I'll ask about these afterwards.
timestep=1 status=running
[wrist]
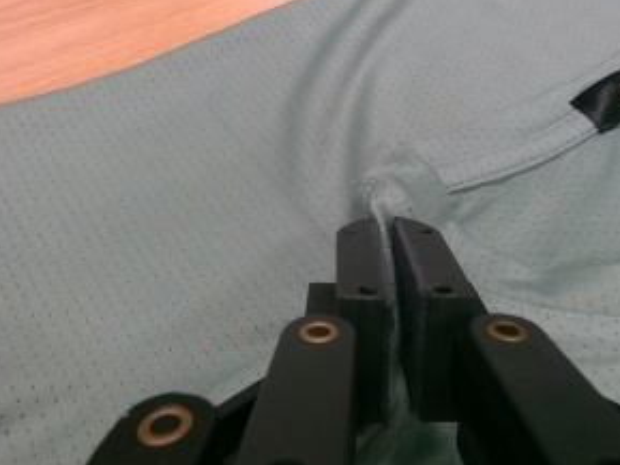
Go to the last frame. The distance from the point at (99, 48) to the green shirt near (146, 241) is 10 cm.
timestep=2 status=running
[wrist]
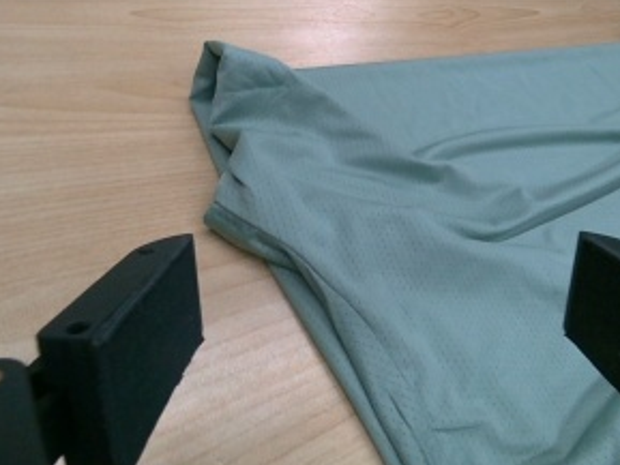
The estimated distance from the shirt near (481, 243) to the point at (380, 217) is 5 cm.
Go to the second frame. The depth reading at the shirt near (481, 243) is 22 cm.
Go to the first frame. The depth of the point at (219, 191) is 12 cm.
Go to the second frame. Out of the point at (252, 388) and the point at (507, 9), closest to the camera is the point at (252, 388).
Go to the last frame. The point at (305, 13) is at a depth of 30 cm.
